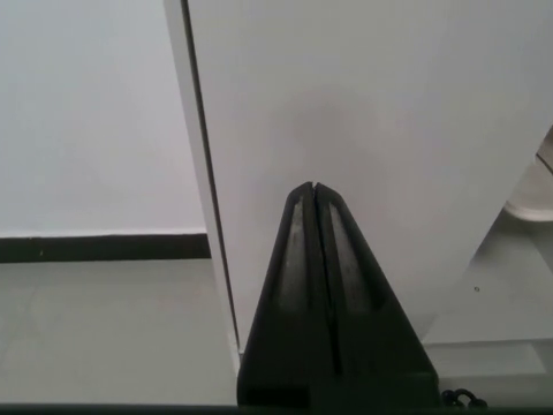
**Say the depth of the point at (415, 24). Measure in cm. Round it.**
The depth is 20 centimeters.

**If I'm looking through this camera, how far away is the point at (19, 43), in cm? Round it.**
Maybe 48 centimeters.

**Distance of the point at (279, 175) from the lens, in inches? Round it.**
About 11 inches.

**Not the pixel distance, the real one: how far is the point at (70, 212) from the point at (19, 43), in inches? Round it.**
Just about 12 inches.

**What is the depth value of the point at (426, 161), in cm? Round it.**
Its depth is about 27 centimeters.

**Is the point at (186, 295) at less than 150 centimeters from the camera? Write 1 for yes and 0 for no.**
1

